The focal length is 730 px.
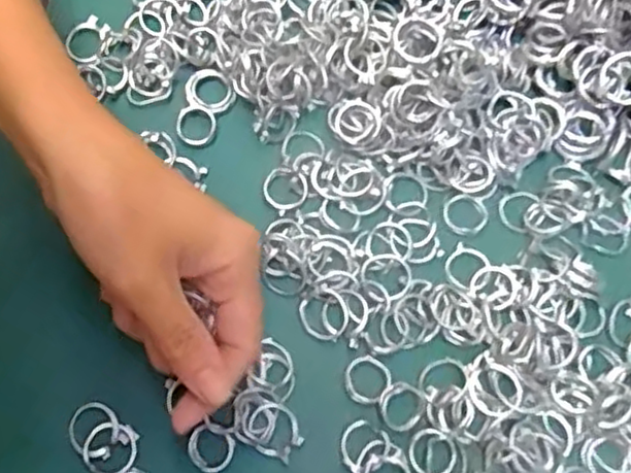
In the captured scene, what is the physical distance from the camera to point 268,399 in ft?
1.059

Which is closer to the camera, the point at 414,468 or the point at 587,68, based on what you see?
the point at 414,468

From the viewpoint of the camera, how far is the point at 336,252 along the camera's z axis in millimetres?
343

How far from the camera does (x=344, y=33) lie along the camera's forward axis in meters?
0.368

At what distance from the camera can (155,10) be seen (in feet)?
1.204

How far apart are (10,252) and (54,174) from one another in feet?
0.268

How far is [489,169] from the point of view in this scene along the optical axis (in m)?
0.358

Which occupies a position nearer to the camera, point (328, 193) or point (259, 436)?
point (259, 436)

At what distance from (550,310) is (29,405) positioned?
0.233 metres

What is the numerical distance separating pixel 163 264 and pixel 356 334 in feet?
0.373

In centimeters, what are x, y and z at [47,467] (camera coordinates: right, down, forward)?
(-11.2, 9.7, 30.0)

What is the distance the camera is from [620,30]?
1.253 ft

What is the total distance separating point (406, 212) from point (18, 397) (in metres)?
0.196

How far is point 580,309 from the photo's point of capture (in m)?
0.355

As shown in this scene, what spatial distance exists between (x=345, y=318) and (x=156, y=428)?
9.6 cm

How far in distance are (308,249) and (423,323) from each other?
60 millimetres

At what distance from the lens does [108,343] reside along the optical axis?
318 millimetres

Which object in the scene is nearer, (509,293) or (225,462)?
(225,462)

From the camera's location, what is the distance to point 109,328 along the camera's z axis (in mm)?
319

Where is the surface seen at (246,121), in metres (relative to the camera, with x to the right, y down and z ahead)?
(-0.035, -0.058, 0.365)

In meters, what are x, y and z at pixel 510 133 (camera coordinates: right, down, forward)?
(0.091, -0.050, 0.367)
